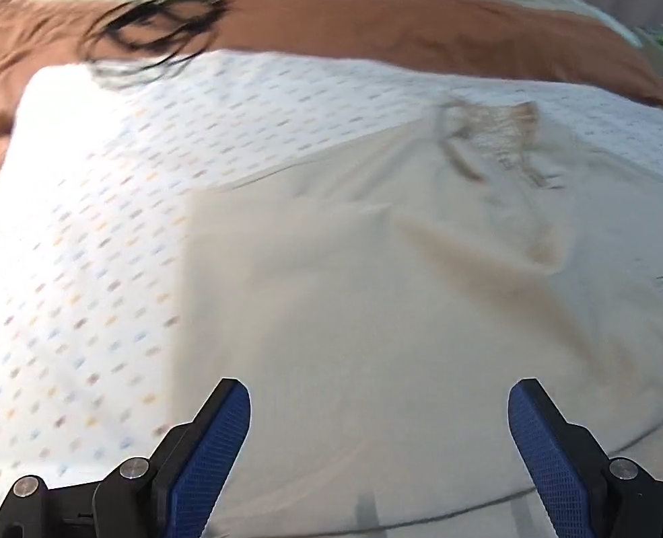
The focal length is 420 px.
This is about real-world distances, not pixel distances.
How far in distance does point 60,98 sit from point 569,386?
67.0 cm

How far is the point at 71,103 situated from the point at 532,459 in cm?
60.8

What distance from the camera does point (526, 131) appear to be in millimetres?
451

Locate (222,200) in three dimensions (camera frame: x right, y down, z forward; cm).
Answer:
(-10.5, -6.5, 38.1)

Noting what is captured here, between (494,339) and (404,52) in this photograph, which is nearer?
(494,339)

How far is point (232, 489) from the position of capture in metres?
0.22

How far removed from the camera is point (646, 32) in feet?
3.51

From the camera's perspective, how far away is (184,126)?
0.46 metres

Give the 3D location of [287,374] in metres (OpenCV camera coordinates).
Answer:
(-0.031, 0.071, 0.273)

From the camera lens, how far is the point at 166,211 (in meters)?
0.38

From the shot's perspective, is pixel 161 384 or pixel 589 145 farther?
pixel 589 145

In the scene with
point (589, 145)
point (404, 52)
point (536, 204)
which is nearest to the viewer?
point (536, 204)

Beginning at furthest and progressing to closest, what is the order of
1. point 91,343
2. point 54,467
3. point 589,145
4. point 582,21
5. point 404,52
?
point 582,21, point 404,52, point 589,145, point 91,343, point 54,467

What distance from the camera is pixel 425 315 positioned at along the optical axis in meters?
0.30

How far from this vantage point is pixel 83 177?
40.1 cm

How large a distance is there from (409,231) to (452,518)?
0.23 metres

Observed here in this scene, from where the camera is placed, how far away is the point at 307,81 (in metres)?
0.49

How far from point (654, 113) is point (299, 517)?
0.83m

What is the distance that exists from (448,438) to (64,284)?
0.34 m

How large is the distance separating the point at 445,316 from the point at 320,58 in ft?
1.32

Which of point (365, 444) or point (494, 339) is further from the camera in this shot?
point (494, 339)

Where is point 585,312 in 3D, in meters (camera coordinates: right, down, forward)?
(0.218, 0.038, 0.306)

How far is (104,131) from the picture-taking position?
17.20 inches
